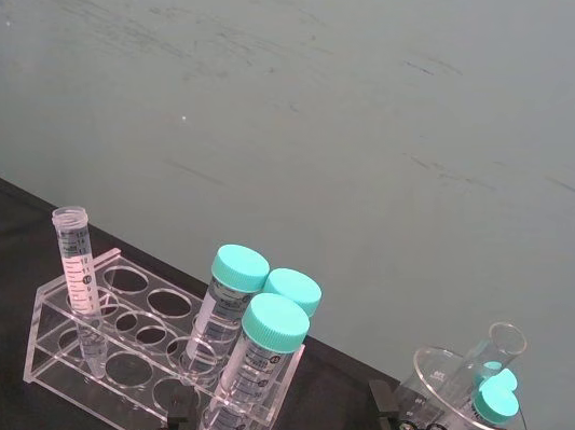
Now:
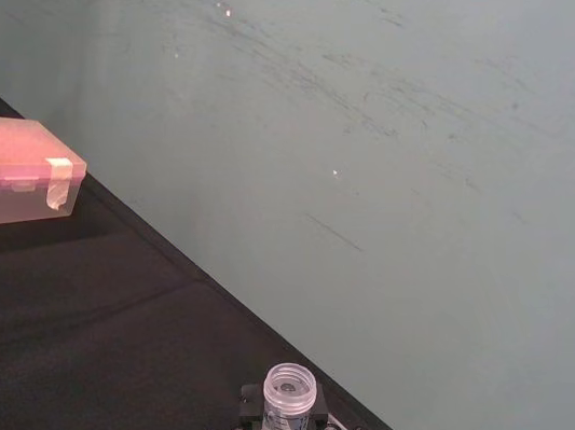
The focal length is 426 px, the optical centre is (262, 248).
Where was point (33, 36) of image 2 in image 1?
out of view
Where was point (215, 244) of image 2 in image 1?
[90, 205]
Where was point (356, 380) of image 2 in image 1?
hidden
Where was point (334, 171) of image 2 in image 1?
[183, 117]
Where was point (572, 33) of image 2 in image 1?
out of view
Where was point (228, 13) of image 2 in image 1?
out of view
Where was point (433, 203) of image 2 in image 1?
[268, 131]
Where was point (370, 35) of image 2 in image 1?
out of view
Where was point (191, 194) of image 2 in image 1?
[56, 161]
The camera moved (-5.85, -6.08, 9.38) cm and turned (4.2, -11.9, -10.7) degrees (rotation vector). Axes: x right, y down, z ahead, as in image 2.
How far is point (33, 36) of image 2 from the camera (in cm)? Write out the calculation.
In image 1: out of view, so can't triangulate
Estimated depth ≈ 98.4 cm
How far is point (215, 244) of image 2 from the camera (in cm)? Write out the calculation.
In image 1: (90, 205)
Lens distortion: small
With the camera's turn undone = (90, 205) rotated by (-4.2, 11.9, 10.7) degrees = (194, 217)
Disparity in y = 217 - 244 = -27 px
Pixels from centre = 217 - 248 = -31 px
Depth = (focal length * move down - pixels from centre * move ahead) / disparity = (426 * (-6.08) - (-31) * 9.38) / (-27) = (-2590.08 - (-290.78)) / (-27) = -2299.3 / (-27) = 85.2 cm
